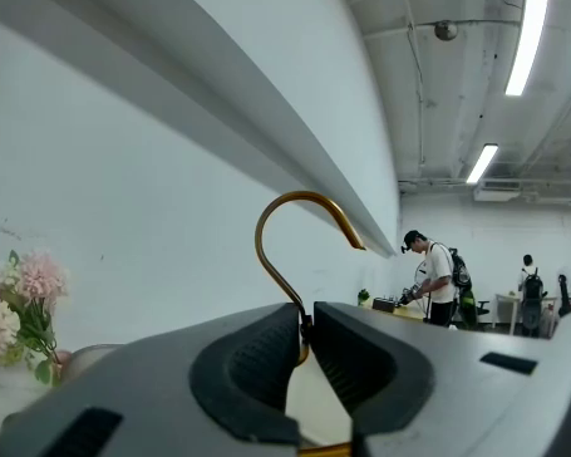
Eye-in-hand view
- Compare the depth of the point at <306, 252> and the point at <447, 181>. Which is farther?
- the point at <447, 181>
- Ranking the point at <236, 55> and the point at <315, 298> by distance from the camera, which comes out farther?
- the point at <315, 298>
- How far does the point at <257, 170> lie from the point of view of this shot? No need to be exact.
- around 575 mm
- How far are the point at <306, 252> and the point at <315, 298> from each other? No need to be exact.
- around 287 mm
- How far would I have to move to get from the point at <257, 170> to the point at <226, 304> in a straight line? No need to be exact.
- around 408 mm
